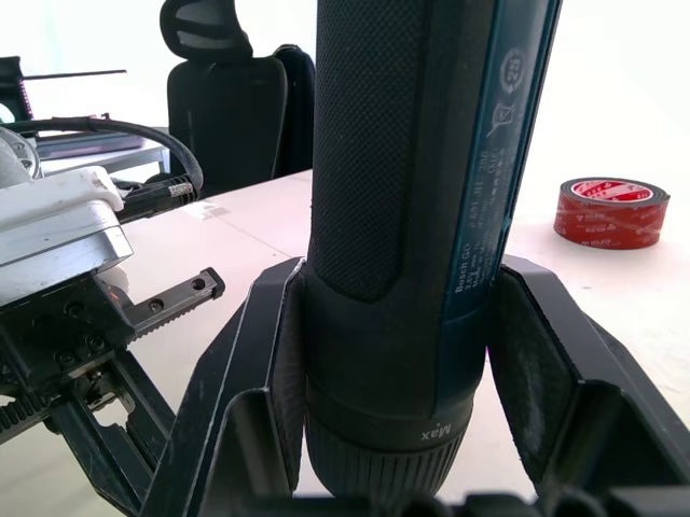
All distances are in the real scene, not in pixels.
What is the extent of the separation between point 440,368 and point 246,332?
0.034 meters

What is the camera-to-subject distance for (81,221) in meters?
0.099

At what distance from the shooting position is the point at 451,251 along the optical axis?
0.064 m

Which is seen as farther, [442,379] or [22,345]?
[22,345]

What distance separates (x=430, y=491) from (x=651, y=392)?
0.055 metres

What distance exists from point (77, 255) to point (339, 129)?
0.244ft

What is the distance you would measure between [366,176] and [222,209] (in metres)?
0.633

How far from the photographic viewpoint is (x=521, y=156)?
0.211 feet

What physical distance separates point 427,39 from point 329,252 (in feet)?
0.117

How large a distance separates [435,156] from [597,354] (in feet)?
0.120

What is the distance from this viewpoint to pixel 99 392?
0.446ft

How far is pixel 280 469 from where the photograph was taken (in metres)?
0.066

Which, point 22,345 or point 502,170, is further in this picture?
point 22,345

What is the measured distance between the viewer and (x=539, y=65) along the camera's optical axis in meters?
0.060

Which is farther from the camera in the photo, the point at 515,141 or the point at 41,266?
the point at 41,266

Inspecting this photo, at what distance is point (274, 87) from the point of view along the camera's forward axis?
933mm

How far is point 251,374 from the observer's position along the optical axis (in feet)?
0.197

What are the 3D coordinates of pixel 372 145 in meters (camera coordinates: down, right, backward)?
(-0.016, 0.004, -0.061)

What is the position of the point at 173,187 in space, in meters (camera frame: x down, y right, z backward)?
(-0.021, -0.052, -0.127)

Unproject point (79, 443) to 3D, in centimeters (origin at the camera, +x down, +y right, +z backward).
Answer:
(5.4, -7.8, -12.1)

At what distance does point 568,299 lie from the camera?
69 millimetres
